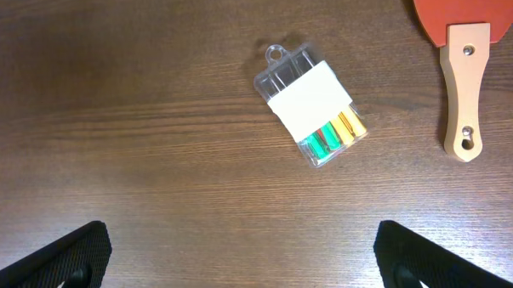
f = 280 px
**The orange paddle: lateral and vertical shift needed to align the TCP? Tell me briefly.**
207 mm to the right and 50 mm up, then it's aligned.

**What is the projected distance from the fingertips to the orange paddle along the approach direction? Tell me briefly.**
The orange paddle: 207 mm.

